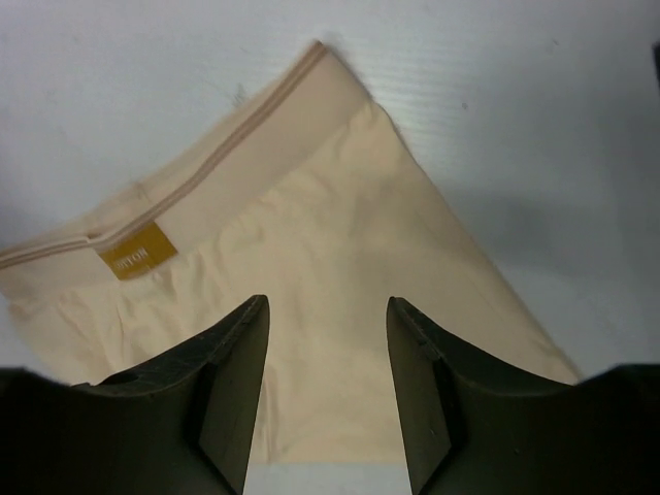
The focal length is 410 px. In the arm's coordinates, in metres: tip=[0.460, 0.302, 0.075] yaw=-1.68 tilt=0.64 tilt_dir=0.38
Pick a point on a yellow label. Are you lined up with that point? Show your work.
Yellow label: at (147, 248)
Where the gripper would land if lowered vertically: (364, 245)
Error right in the image ~ -0.134 m
Error up in the image ~ -0.015 m
Image right, in the arm's axes = (cos(yaw), sin(yaw)) = (cos(-1.68), sin(-1.68)) = (-0.109, -0.994)
Image up, in the arm's axes = (-sin(yaw), cos(yaw)) = (0.994, -0.109)
Move = error right * image right + error up * image up = -0.134 * (-0.109, -0.994) + (-0.015) * (0.994, -0.109) = (0.000, 0.135) m
New position = tip + move = (0.460, 0.302) + (0.000, 0.135) = (0.460, 0.437) m
Distance to move = sqrt(0.000**2 + 0.135**2) = 0.135 m
Lined up (within 0.02 m)? 0.135 >= 0.02, so no
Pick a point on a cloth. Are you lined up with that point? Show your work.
Cloth: at (301, 205)
Where the gripper would land if lowered vertically: (364, 245)
Error right in the image ~ -0.034 m
Error up in the image ~ 0.018 m
Image right, in the arm's axes = (cos(yaw), sin(yaw)) = (cos(-1.68), sin(-1.68)) = (-0.109, -0.994)
Image up, in the arm's axes = (-sin(yaw), cos(yaw)) = (0.994, -0.109)
Move = error right * image right + error up * image up = -0.034 * (-0.109, -0.994) + 0.018 * (0.994, -0.109) = (0.022, 0.032) m
New position = tip + move = (0.460, 0.302) + (0.022, 0.032) = (0.482, 0.334) m
Distance to move = sqrt(0.022**2 + 0.032**2) = 0.039 m
Lined up (within 0.02 m)? 0.039 >= 0.02, so no
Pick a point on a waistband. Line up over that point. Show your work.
Waistband: at (232, 165)
Where the gripper would land if lowered vertically: (364, 245)
Error right in the image ~ -0.074 m
Error up in the image ~ 0.037 m
Image right, in the arm's axes = (cos(yaw), sin(yaw)) = (cos(-1.68), sin(-1.68)) = (-0.109, -0.994)
Image up, in the arm's axes = (-sin(yaw), cos(yaw)) = (0.994, -0.109)
Move = error right * image right + error up * image up = -0.074 * (-0.109, -0.994) + 0.037 * (0.994, -0.109) = (0.045, 0.070) m
New position = tip + move = (0.460, 0.302) + (0.045, 0.070) = (0.505, 0.372) m
Distance to move = sqrt(0.045**2 + 0.070**2) = 0.083 m
Lined up before the move (within 0.02 m)? 0.083 >= 0.02, so no
